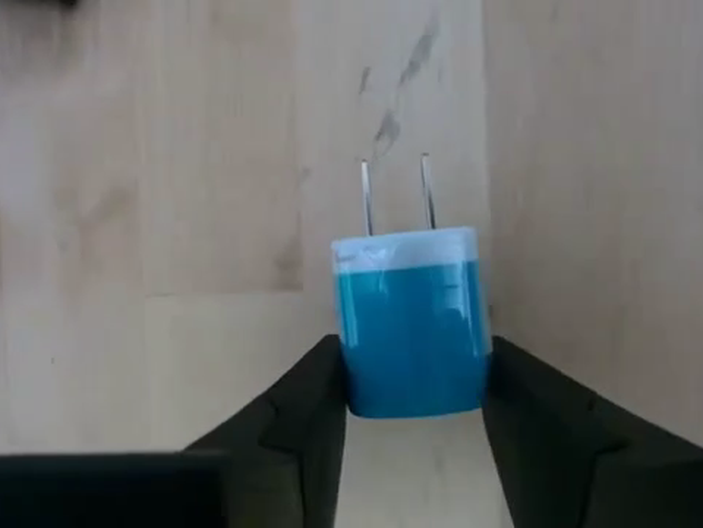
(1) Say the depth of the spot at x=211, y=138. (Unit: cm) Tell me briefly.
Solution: 12.8 centimeters from the camera.
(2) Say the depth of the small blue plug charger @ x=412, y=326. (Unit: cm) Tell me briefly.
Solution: 8.8 centimeters from the camera.
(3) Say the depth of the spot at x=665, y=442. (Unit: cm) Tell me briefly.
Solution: 5.9 centimeters from the camera.
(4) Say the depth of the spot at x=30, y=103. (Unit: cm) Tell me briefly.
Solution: 14.1 centimeters from the camera.
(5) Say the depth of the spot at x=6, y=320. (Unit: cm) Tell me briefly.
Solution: 14.4 centimeters from the camera.
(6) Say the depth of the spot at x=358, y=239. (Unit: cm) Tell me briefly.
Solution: 9.2 centimeters from the camera.
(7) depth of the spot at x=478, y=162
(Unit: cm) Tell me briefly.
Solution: Roughly 11.2 centimeters from the viewpoint.
